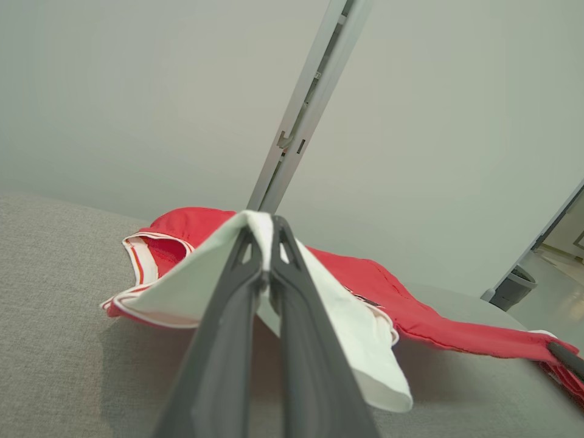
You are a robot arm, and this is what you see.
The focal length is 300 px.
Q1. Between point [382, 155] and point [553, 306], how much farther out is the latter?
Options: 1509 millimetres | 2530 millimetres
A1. 1509 millimetres

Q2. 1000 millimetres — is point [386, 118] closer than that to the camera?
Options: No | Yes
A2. Yes

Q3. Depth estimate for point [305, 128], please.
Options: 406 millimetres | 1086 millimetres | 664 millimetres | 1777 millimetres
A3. 664 millimetres

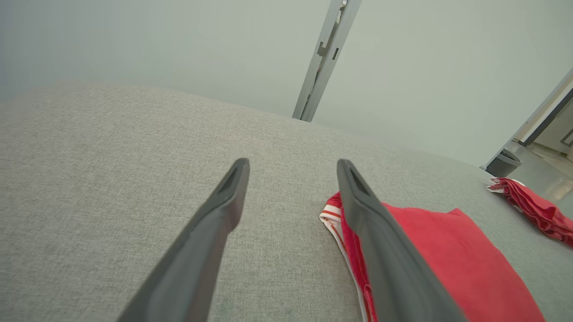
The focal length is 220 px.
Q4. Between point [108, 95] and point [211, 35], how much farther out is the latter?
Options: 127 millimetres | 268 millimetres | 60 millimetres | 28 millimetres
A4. 268 millimetres

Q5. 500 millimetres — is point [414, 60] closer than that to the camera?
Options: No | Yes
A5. No

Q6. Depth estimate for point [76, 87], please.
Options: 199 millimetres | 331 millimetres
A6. 331 millimetres

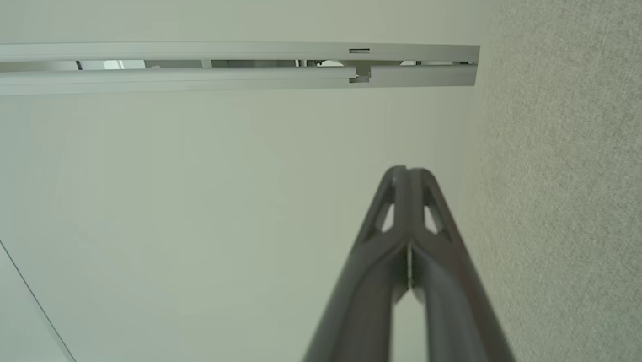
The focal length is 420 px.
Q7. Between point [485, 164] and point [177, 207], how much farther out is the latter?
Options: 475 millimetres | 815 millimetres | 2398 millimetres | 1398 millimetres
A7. 475 millimetres

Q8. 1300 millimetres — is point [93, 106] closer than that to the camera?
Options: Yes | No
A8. Yes

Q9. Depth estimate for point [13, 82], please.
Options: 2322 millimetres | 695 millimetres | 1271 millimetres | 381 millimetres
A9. 695 millimetres

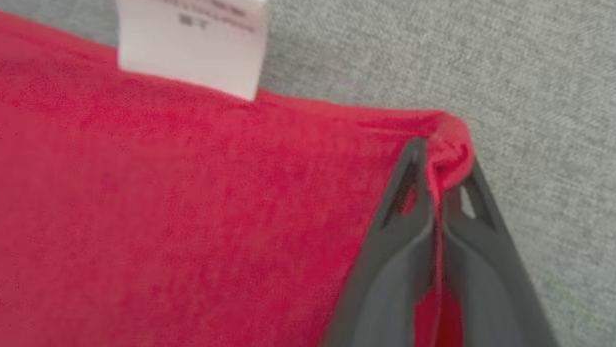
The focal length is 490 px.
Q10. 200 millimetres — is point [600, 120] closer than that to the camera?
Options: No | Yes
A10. Yes

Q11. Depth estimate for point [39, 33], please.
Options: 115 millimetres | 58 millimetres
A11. 115 millimetres

